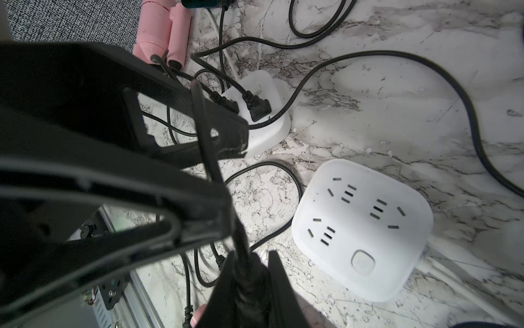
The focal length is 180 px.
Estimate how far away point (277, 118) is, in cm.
21.3
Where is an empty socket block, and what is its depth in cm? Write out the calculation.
Pixel: (360, 227)
Edge pixels: (334, 278), (388, 176)
Size in the image = √((388 - 334)² + (278 - 176)²) = 115 px
Actual size ≈ 9.7 cm
Depth = focal length · actual size / size in the image = 180 · 9.7 / 115 = 15.2 cm
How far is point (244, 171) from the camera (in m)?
0.260
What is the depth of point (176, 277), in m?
0.285
